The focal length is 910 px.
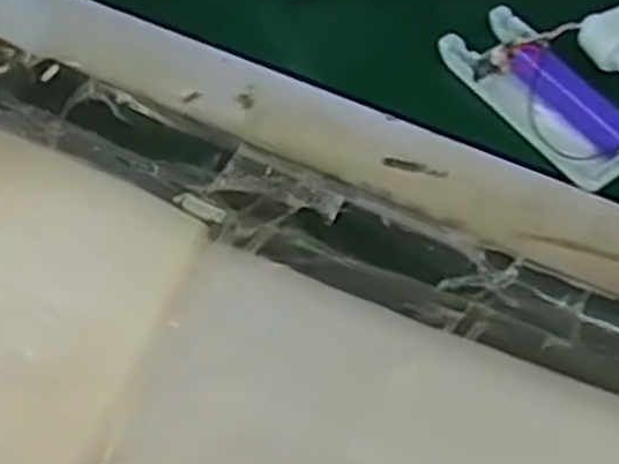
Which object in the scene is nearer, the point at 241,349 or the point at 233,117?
the point at 241,349

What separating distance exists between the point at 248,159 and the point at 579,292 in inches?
5.91

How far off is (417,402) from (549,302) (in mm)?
64

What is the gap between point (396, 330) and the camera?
335 mm

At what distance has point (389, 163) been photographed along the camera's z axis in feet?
1.26

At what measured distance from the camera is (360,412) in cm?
32.0

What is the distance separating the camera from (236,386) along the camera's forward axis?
1.081 ft

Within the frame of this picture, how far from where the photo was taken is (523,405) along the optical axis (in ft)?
1.04

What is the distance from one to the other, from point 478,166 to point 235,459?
0.16 meters

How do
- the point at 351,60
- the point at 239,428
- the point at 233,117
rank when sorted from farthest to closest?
1. the point at 351,60
2. the point at 233,117
3. the point at 239,428

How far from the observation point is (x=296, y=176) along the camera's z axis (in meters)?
0.39

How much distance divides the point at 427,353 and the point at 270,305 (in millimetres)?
62

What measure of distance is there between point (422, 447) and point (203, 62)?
0.22 m

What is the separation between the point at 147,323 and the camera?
34.8 centimetres

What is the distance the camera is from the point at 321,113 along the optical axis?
405mm

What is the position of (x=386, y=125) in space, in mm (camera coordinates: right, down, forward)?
(34, -47, 395)

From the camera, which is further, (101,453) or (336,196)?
(336,196)

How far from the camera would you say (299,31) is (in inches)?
18.89

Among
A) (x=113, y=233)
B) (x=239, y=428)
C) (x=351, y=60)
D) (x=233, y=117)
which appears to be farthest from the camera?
(x=351, y=60)

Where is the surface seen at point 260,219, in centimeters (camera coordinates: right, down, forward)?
(-2.0, -0.5, 37.6)

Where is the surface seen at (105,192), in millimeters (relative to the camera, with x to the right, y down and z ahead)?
(-85, -17, 388)

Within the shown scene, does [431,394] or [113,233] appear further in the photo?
[113,233]

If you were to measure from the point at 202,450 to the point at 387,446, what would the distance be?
64 mm
